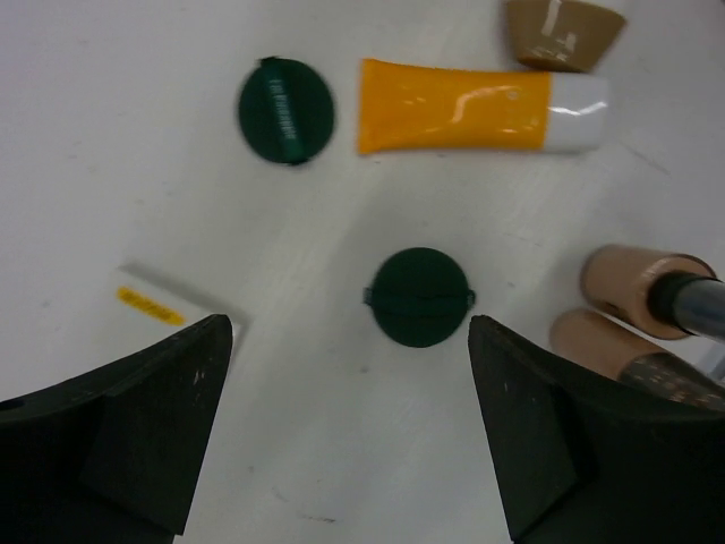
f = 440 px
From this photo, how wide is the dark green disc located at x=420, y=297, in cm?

5.3 cm.

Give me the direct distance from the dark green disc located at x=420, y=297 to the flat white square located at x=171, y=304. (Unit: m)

0.133 m.

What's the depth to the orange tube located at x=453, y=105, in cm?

20.8 cm.

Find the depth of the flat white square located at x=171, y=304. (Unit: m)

0.236 m.

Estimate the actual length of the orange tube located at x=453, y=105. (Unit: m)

0.116 m.

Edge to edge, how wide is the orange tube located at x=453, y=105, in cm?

3.5 cm.

